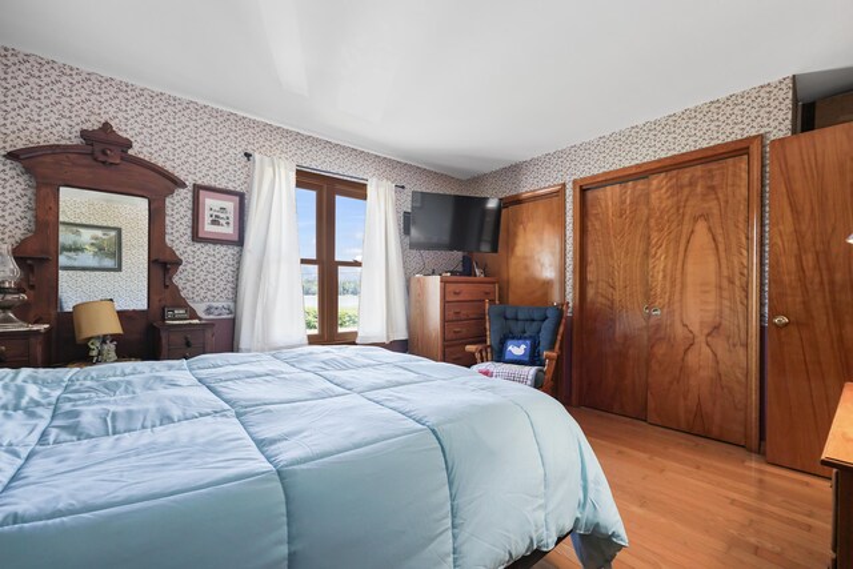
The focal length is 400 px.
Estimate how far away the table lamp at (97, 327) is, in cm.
227.7
